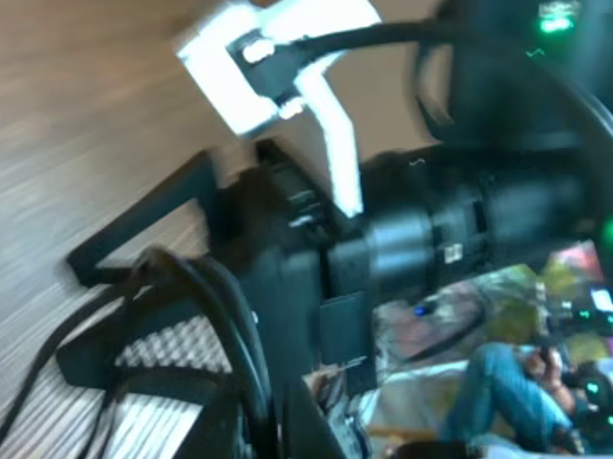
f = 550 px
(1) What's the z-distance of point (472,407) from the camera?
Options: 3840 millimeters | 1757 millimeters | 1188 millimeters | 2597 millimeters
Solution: 1757 millimeters
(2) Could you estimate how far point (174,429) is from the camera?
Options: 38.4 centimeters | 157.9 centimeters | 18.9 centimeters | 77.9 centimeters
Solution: 38.4 centimeters
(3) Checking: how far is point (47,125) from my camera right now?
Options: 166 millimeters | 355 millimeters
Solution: 355 millimeters
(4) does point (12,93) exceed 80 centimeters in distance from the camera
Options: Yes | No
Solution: No
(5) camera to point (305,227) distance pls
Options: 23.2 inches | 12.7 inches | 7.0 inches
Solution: 7.0 inches
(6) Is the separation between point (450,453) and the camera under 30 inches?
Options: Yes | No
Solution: Yes
